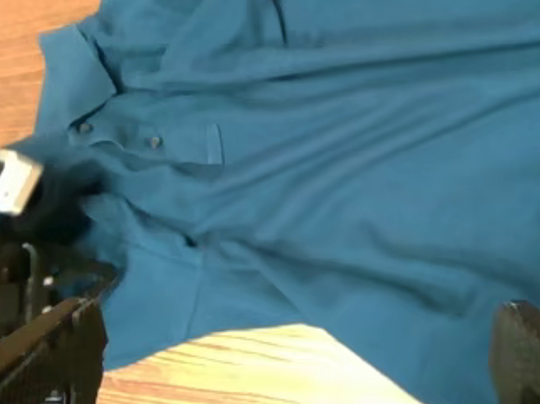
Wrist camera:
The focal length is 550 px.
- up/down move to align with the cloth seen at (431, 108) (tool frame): down: 80 millimetres
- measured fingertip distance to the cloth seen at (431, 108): 322 millimetres
